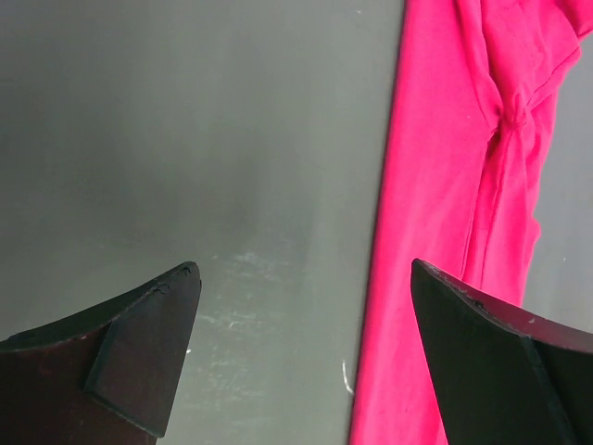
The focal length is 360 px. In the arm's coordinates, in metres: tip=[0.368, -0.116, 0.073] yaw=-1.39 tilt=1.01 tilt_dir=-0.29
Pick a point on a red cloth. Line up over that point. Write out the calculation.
Red cloth: at (485, 64)
Going straight down, the gripper lands at: (244, 257)
Gap right in the image ≈ 0.200 m
Gap up in the image ≈ 0.142 m
Image right, in the arm's axes = (cos(yaw), sin(yaw)) = (cos(-1.39), sin(-1.39)) = (0.180, -0.984)
Image up, in the arm's axes = (-sin(yaw), cos(yaw)) = (0.984, 0.180)
Move = gap right × image right + gap up × image up = 0.200 × (0.180, -0.984) + 0.142 × (0.984, 0.180) = (0.176, -0.171) m
Goal = tip + move = (0.368, -0.116) + (0.176, -0.171) = (0.544, -0.287) m
Distance to move = √(0.176² + (-0.171)²) = 0.245 m
Lined up already (within 0.02 m)? 0.245 ≥ 0.02, so no
